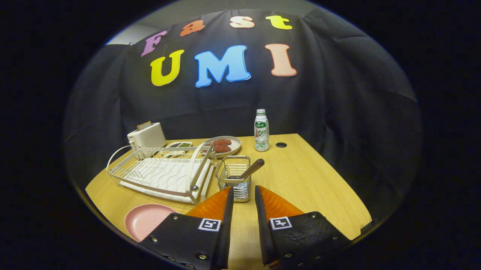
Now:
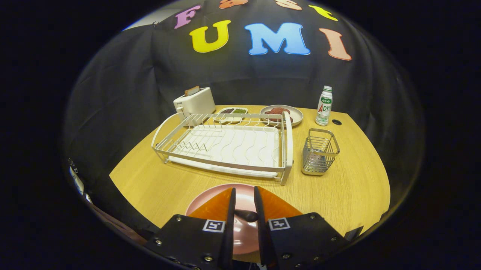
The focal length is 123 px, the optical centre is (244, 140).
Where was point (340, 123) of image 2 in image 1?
[285, 146]
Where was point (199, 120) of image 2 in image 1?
[148, 153]
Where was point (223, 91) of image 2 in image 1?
[173, 126]
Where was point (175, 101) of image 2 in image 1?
[128, 135]
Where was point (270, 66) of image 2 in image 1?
[214, 97]
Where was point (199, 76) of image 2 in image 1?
[154, 110]
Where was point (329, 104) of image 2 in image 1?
[264, 128]
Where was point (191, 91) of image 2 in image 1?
[143, 126]
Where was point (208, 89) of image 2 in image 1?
[158, 124]
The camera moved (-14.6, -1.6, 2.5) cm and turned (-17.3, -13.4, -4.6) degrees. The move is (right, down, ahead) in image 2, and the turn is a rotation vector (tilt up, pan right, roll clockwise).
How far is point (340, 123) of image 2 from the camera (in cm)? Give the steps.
In image 1: (285, 146)
Lens distortion: too large to triangulate
Depth by eye: about 45.8 cm
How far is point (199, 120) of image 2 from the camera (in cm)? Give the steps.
In image 1: (148, 153)
Lens distortion: too large to triangulate
Depth by eye: about 53.8 cm
